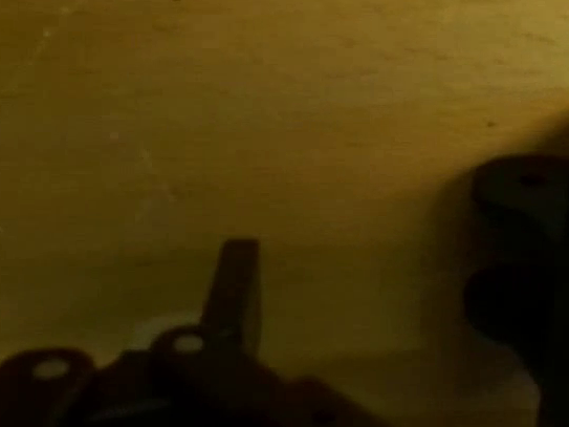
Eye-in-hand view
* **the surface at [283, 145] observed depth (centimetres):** 18.4
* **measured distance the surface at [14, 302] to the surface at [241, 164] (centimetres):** 8.3
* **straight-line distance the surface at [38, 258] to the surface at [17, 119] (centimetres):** 4.2
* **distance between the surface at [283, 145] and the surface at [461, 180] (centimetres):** 4.4
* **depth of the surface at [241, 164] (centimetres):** 18.8
